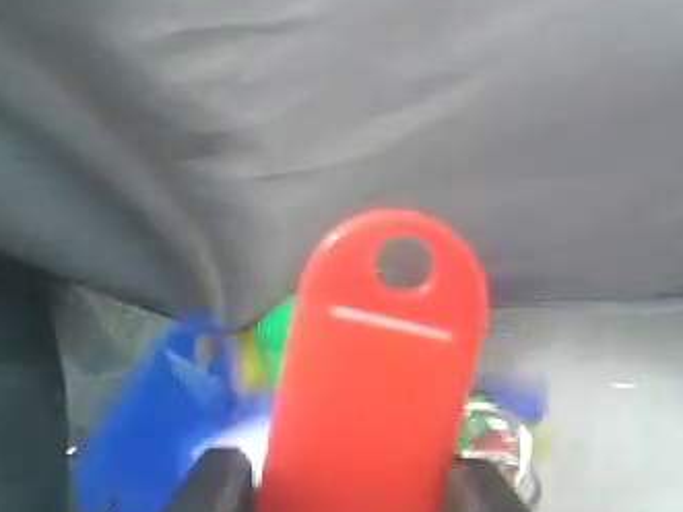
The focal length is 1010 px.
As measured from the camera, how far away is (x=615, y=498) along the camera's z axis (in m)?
0.260

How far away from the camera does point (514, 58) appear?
0.585 ft

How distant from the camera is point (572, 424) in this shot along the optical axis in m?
0.263

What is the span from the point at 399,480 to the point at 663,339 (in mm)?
178

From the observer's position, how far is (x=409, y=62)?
0.180 m

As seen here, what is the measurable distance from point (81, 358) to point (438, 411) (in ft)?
0.559

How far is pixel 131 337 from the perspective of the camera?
0.850 feet

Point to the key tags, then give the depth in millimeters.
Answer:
(374, 387), 105 millimeters

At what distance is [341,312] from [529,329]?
169 millimetres

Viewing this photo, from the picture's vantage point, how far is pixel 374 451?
107 millimetres

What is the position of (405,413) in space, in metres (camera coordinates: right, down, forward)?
(0.007, 0.016, 0.105)

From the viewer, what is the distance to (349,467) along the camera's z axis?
10.7 centimetres

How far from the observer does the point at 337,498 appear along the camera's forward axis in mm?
109

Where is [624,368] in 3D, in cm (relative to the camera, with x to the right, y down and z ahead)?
(7.4, 2.9, 26.5)
